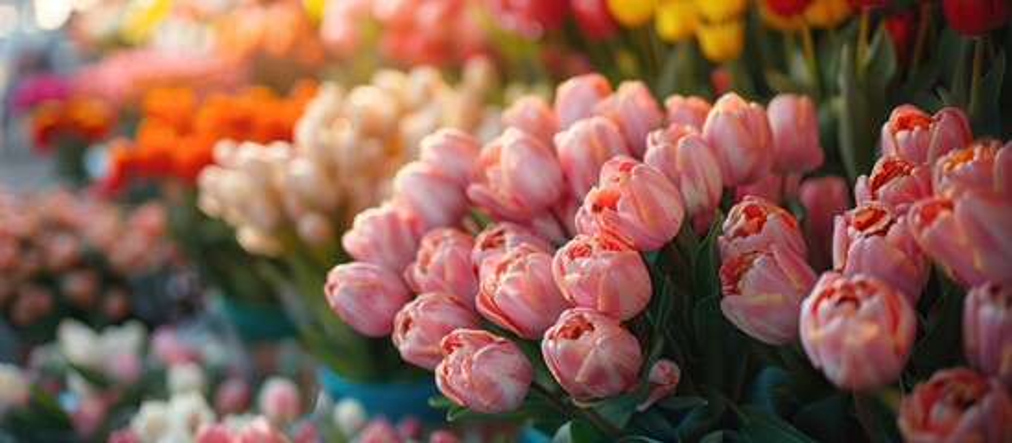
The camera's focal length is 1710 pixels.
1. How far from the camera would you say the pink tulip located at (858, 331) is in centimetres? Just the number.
75.4
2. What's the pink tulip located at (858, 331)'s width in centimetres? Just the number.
4.9
